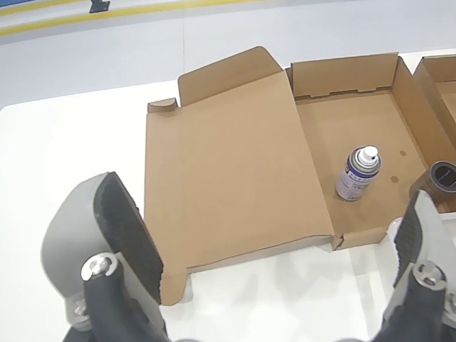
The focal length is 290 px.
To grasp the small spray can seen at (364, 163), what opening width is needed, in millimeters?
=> 40 mm
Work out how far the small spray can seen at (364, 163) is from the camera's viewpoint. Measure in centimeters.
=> 36.6 cm
